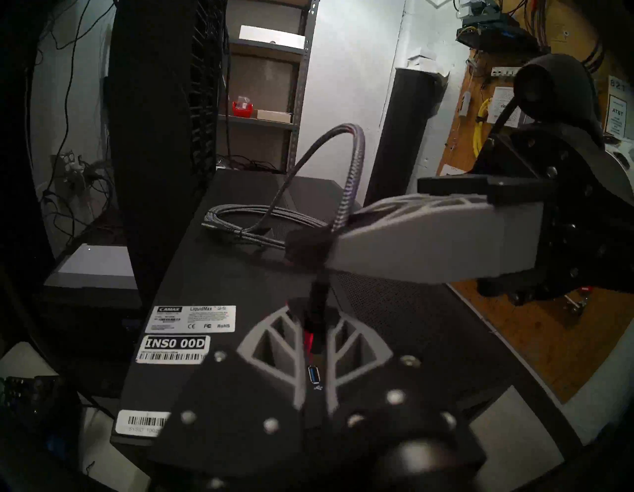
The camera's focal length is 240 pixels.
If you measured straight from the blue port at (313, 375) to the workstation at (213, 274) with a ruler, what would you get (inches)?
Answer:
~5.8 in.
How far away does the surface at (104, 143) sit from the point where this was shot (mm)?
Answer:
~1260 mm.
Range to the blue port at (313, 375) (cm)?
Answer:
~16.8 cm.
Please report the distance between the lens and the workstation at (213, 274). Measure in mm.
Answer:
~246 mm.
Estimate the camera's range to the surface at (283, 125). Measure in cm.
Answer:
~128.2 cm.
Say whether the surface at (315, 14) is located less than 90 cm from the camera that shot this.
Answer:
No.
